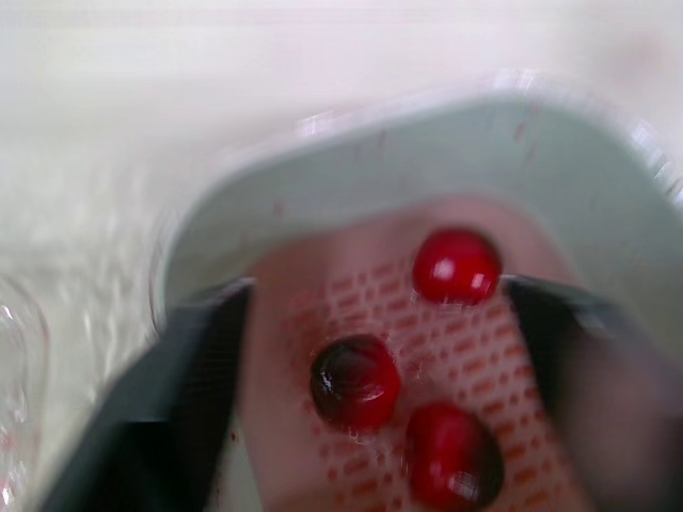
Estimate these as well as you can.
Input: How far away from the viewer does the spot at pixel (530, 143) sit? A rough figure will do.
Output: About 15 centimetres from the camera.
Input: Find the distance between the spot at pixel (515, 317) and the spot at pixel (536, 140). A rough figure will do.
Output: Around 8 centimetres.
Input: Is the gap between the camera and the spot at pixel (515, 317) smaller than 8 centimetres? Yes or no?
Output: No.
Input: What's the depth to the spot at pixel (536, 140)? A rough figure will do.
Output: Approximately 15 centimetres.
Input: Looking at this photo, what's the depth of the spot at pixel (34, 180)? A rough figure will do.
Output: I'd estimate 20 centimetres.
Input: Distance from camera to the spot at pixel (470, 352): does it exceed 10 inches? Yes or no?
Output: No.
